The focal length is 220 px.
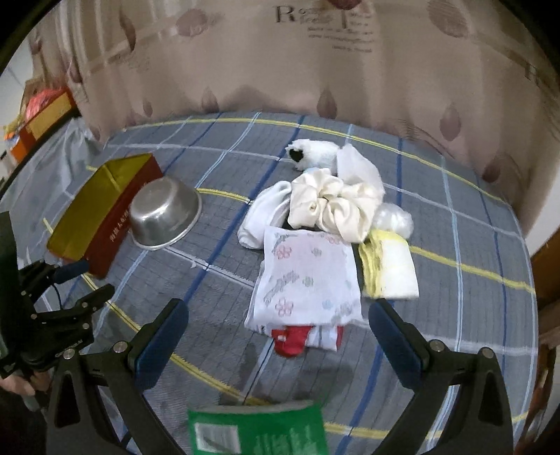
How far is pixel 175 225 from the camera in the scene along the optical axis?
0.265 metres

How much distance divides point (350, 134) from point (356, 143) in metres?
0.026

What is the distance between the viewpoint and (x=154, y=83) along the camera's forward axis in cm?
42.5

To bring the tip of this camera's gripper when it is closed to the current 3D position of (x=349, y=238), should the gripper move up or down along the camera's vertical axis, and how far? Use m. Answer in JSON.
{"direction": "up", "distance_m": 0.035}

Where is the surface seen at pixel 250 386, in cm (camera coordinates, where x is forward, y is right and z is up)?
(16.4, -2.6, -13.8)

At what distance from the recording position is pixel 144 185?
311mm

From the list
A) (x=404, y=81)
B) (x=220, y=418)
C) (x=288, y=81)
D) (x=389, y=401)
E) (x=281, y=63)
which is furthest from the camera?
(x=288, y=81)

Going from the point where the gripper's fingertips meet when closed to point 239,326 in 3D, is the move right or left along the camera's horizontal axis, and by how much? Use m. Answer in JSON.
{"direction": "left", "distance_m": 0.040}

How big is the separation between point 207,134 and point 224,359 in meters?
0.440

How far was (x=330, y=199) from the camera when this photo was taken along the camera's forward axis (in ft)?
0.692

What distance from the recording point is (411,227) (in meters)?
0.229

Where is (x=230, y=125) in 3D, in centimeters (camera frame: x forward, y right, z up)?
(42.9, -10.8, 25.1)

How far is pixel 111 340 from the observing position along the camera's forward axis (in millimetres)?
182

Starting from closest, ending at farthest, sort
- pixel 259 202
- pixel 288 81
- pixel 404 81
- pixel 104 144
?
pixel 259 202 < pixel 404 81 < pixel 288 81 < pixel 104 144

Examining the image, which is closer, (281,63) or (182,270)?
(182,270)

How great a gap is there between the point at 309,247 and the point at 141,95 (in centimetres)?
72.4

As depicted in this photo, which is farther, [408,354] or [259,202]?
[259,202]

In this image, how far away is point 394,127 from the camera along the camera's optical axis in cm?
36.1

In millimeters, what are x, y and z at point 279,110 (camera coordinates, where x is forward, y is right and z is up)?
(425, 0, 285)

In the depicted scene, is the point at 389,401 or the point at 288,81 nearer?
the point at 389,401

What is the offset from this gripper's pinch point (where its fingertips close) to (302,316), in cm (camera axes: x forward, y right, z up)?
(2.4, 1.7, -2.2)

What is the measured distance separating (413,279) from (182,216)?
0.967 ft

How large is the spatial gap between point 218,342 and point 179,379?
61 millimetres

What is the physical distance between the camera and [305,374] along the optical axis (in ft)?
0.551

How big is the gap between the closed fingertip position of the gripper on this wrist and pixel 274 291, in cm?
3.5

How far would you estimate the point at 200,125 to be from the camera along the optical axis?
45.5 centimetres

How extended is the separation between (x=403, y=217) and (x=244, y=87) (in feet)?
1.377
